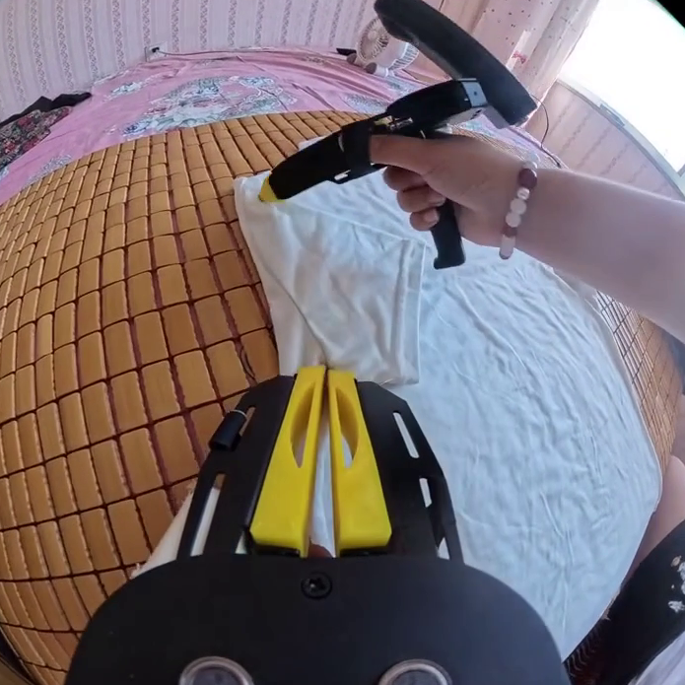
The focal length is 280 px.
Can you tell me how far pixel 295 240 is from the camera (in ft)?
0.769

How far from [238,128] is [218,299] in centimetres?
33.3

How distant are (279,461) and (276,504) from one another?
0.045ft

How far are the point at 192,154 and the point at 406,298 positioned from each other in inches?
12.97

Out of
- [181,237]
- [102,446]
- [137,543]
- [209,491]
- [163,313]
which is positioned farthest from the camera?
[181,237]

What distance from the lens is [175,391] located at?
157 millimetres

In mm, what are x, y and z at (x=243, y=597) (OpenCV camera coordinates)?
(-19, 49, 37)

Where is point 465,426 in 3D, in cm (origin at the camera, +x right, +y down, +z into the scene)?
(9.2, 6.0, 18.9)

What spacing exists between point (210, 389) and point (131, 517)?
97mm

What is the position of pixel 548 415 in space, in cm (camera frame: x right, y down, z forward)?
(19.2, 6.3, 21.1)

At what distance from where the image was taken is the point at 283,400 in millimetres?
96

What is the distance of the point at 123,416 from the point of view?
14.0 centimetres

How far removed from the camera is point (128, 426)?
0.453ft

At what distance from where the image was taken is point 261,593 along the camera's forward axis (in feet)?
0.126

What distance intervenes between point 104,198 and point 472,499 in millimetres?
456

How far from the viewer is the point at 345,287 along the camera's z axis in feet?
0.726

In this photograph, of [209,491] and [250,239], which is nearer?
[209,491]

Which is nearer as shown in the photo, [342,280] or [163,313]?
[163,313]

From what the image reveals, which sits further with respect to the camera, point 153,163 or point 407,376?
point 153,163

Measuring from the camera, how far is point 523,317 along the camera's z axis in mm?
261

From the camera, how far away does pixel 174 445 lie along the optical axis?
142mm

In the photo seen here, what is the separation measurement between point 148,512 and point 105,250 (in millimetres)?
220

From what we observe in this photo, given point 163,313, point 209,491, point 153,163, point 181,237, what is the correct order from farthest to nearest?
point 153,163
point 181,237
point 163,313
point 209,491
